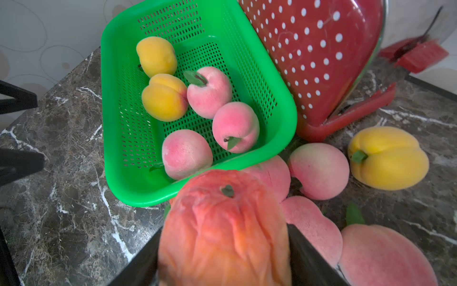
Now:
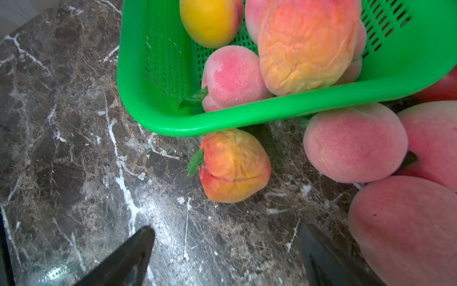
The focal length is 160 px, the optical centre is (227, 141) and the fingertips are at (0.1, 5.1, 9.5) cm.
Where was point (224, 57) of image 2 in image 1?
[169, 145]
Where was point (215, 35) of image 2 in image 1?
[170, 116]
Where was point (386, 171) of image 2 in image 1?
[284, 195]
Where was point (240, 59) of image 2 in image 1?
[179, 146]
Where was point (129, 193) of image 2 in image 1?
[124, 244]
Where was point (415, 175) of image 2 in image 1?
[301, 193]
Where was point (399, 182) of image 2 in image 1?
[295, 201]
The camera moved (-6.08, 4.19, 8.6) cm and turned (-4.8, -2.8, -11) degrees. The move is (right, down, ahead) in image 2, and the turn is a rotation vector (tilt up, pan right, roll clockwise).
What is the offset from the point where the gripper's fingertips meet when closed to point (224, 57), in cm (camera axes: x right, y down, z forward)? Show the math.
In image 1: (169, 145)
Lens distortion: small, but non-square pixels can throw off triangulation
Depth ≈ 14.7 cm
Right of the camera ≈ -0.3 cm
Down from the camera ≈ -7.2 cm
From the fingertips = (right, down, depth) - fingertips = (-0.3, -7.2, 14.7) - (0.1, 5.1, 9.5) = (-0.4, -12.3, 5.2) cm
Is that point where the fingertips would close? no
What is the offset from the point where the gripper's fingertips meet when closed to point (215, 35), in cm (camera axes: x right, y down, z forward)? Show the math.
In image 1: (170, 116)
Lens distortion: small, but non-square pixels can throw off triangulation
Depth ≈ 20.3 cm
Right of the camera ≈ -1.5 cm
Down from the camera ≈ -12.6 cm
From the fingertips = (right, down, depth) - fingertips = (-1.5, -12.6, 20.3) - (0.1, 5.1, 9.5) = (-1.6, -17.7, 10.8) cm
Is that point where the fingertips would close? no
